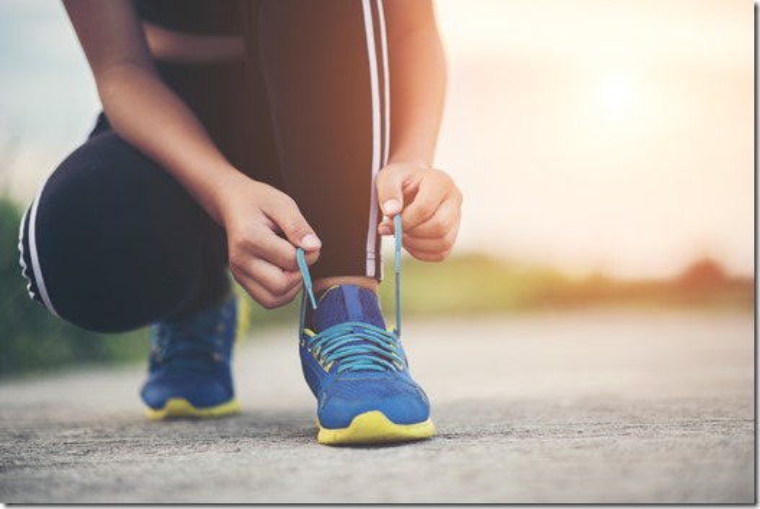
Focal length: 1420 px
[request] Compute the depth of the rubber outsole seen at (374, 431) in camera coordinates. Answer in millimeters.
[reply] 1138 mm
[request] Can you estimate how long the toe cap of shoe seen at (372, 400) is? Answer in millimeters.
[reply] 87 mm
